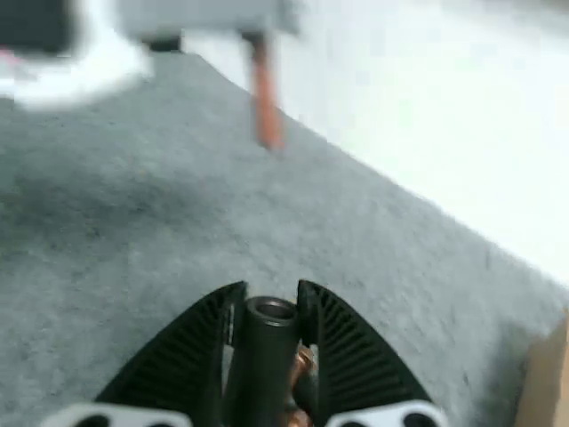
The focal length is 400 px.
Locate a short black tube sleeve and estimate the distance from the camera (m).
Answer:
(265, 351), 0.119 m

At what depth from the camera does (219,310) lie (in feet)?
0.357

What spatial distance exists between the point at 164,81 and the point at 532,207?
1.619ft

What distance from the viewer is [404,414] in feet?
0.245

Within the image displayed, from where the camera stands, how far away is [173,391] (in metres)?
0.080

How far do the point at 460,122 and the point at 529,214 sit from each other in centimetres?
12.6

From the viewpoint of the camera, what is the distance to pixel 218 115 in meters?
0.525

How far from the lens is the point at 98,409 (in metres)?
0.070

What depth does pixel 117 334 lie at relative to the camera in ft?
0.778

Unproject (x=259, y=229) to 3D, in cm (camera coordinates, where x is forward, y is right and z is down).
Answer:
(35.3, -3.2, 1.3)

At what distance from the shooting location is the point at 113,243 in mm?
295

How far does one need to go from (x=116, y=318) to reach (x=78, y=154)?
19.7cm

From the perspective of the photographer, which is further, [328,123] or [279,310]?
[328,123]

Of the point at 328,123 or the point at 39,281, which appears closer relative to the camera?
the point at 39,281

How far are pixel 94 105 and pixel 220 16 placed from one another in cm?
38.3

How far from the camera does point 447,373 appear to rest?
0.922ft

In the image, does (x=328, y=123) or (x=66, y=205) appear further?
(x=328, y=123)

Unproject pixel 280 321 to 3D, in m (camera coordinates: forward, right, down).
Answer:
(0.119, -0.004, 0.032)
